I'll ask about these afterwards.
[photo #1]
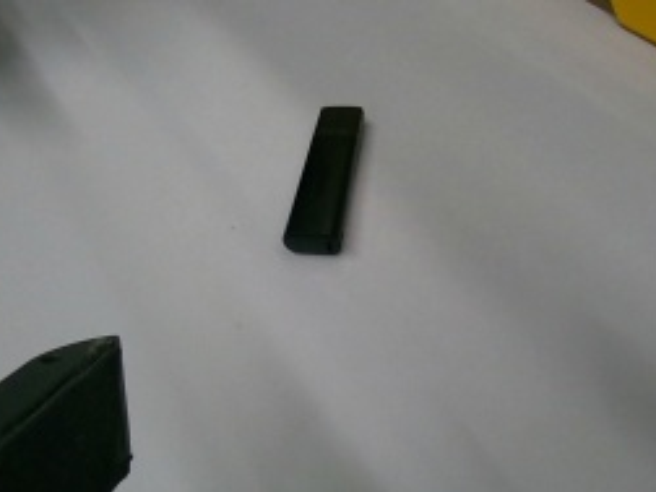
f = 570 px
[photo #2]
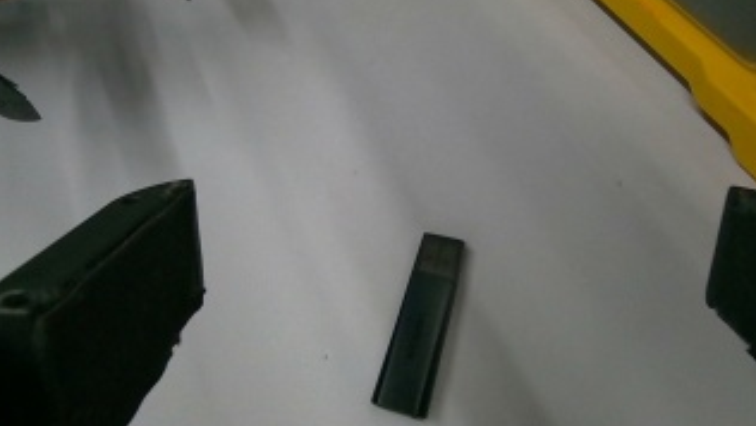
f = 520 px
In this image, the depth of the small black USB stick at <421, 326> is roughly 17.6 cm.
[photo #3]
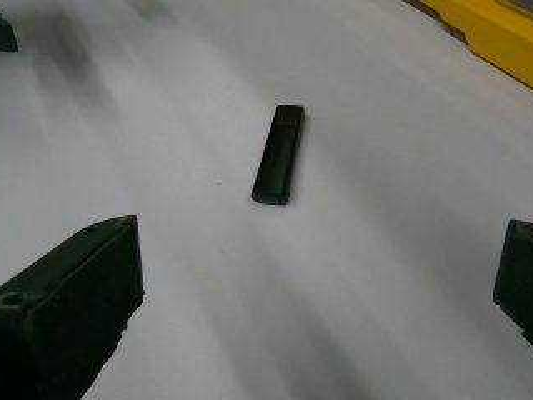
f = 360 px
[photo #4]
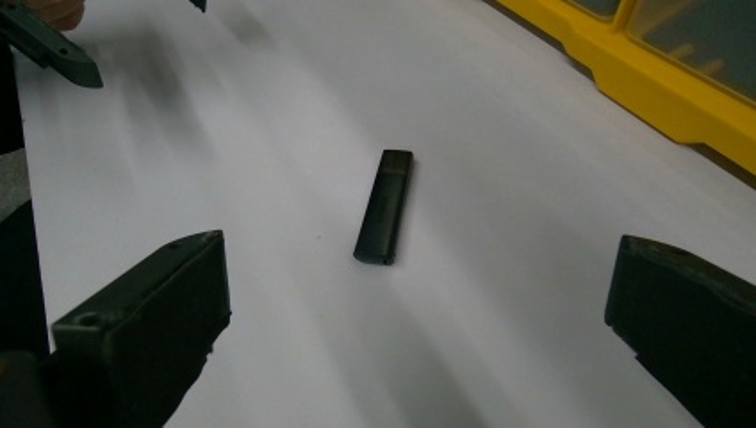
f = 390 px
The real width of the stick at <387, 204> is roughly 1.6 cm.
